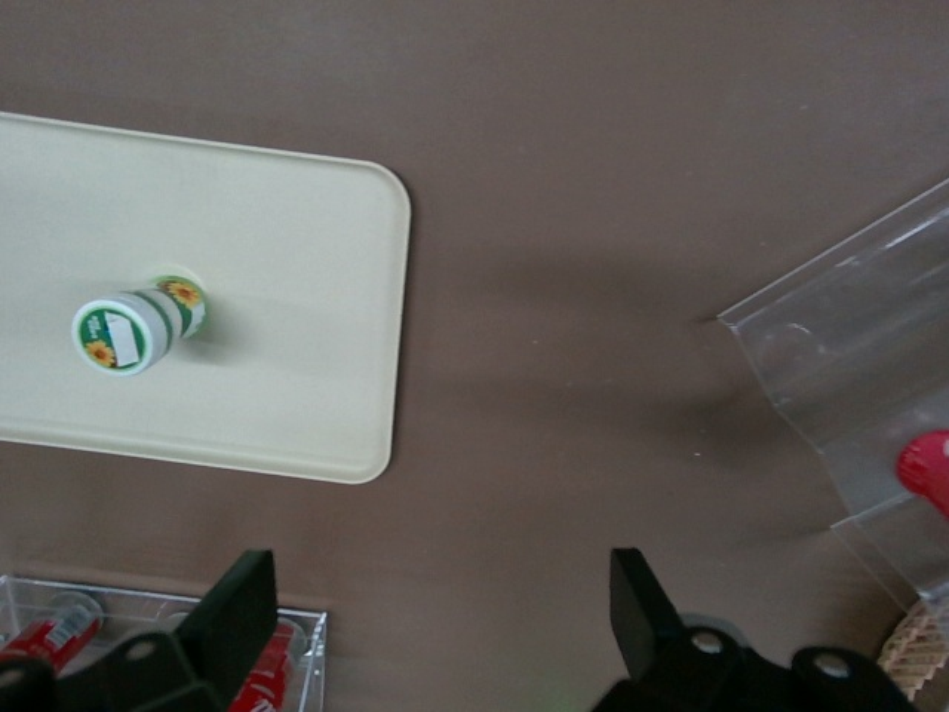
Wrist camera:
Q: Gripper needs to go left or right to reach the tray at column 298, row 206?
A: Left.
Q: Operator check: the green gum at column 131, row 322 left or right of TCP?
A: Left.
Q: find the forward offset of the green gum at column 131, row 322 from the fingertips along the gripper's axis
Say it as you would aloud.
A: Twenty-two centimetres.
Q: How far ahead of your fingertips is the tray at column 298, row 206, counting only the way the gripper faces? Say it as you would aloud.
A: Twenty-nine centimetres.
Q: Should the arm shift up or down, in the image from its camera, to be aimed at the green gum at column 131, row 322?
A: Up.
